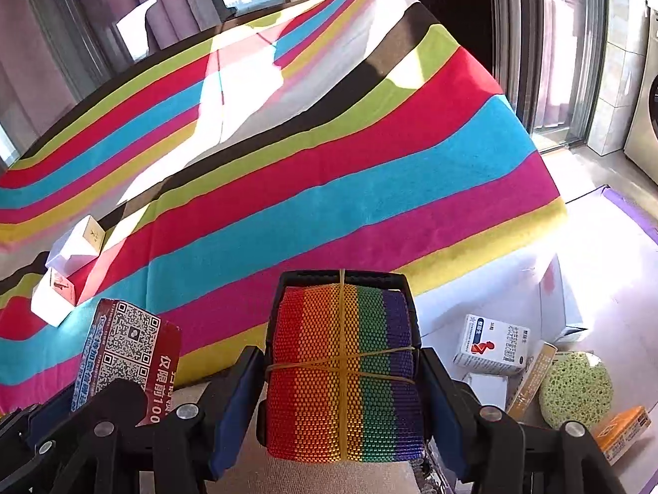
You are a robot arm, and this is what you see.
The Euclidean distance from the rainbow strap roll at (355, 408) to the green sponge at (576, 390) measures 0.238 meters.
Of the rainbow strap roll and the green sponge, nearest the camera position is the rainbow strap roll.
The breadth of the rainbow strap roll is about 0.049 meters.
